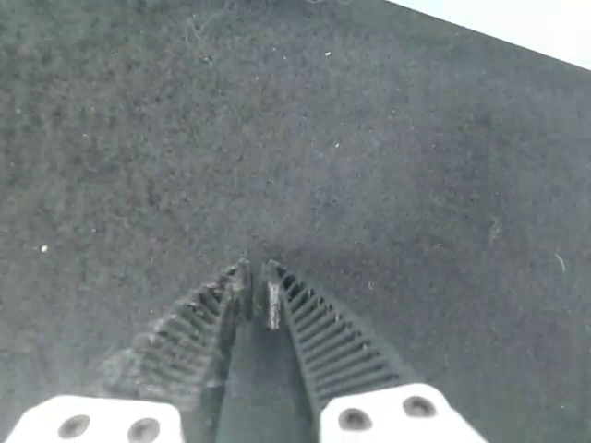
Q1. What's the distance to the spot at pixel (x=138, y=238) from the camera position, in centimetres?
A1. 13.5

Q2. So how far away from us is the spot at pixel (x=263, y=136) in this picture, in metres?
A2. 0.146

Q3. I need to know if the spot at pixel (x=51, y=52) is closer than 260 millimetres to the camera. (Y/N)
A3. Y

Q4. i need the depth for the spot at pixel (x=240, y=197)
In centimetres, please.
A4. 14.3

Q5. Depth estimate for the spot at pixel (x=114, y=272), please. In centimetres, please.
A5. 13.3

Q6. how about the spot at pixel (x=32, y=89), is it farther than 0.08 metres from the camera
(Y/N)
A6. Y

